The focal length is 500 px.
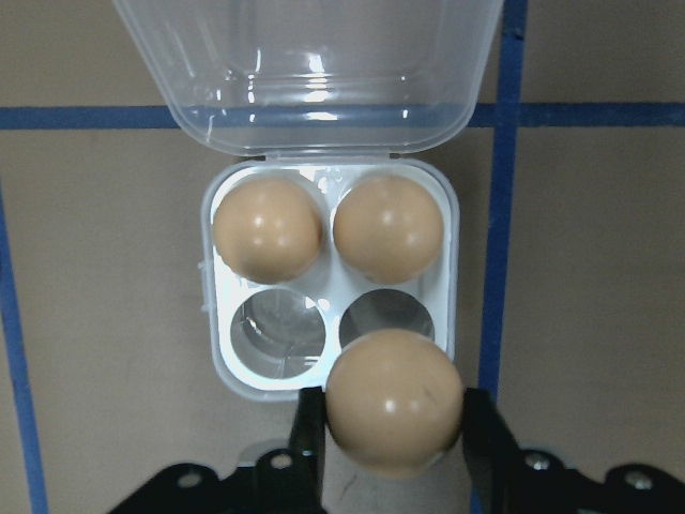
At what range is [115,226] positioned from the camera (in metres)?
0.23

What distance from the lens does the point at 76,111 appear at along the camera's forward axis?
0.22 m

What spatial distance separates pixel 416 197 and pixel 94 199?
0.15m

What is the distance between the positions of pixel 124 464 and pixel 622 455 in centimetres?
25.4

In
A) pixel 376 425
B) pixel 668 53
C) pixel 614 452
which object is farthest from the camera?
pixel 614 452

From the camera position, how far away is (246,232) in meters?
0.17

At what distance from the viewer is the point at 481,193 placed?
0.22 meters

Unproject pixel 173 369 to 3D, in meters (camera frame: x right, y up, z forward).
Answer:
(-0.086, -0.056, 0.247)

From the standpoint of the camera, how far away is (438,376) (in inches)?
5.58

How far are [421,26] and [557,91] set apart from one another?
0.211ft

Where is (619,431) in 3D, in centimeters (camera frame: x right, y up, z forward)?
(13.4, -8.6, 24.4)

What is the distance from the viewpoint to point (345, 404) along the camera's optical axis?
141 millimetres

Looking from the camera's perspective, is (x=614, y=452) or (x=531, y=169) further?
(x=614, y=452)

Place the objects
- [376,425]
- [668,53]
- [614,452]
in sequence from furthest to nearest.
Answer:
[614,452], [668,53], [376,425]

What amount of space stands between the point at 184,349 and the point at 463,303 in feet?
0.45

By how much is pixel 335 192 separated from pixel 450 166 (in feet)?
0.20

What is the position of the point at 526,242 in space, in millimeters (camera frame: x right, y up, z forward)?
(82, 7, 226)

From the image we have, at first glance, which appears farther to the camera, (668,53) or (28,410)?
(28,410)

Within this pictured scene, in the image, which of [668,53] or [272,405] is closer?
[668,53]

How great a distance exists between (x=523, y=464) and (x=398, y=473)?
45 millimetres

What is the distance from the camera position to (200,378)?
0.811 ft

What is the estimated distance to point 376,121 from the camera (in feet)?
0.68

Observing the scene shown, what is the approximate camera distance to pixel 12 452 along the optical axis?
0.26 m
